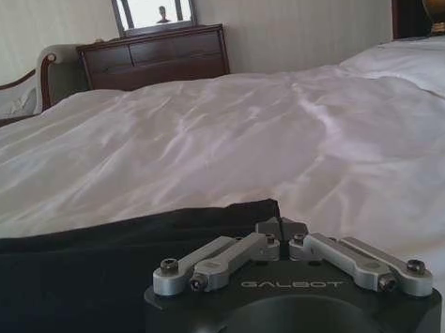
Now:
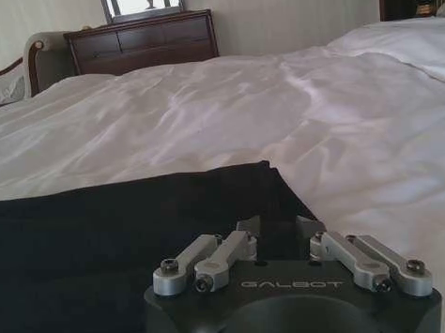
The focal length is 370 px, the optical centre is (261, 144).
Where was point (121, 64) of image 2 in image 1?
[133, 76]
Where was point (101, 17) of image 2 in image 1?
[114, 30]
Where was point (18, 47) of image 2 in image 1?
[31, 59]
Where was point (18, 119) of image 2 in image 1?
[21, 140]
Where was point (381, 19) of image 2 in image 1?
[394, 35]
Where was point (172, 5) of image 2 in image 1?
[184, 18]
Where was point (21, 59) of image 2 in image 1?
[33, 71]
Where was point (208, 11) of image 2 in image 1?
[220, 26]
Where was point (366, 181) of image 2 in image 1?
[394, 242]
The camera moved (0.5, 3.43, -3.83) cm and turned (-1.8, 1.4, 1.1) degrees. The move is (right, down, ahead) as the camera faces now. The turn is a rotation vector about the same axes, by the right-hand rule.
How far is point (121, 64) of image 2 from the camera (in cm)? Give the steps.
Match in image 1: (133, 76)
Lens distortion: small
Corrected for the turn = (133, 76) rotated by (1.8, -1.4, -1.1) degrees = (121, 66)
Shift in y = 66 - 64 = 2 px, too small to triangulate
Depth ≈ 294.5 cm
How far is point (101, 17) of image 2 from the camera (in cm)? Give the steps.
Match in image 1: (114, 30)
Lens distortion: small
Corrected for the turn = (114, 30) rotated by (1.8, -1.4, -1.1) degrees = (100, 19)
Shift in y = 19 - 17 = 2 px, too small to triangulate
Depth ≈ 326.1 cm
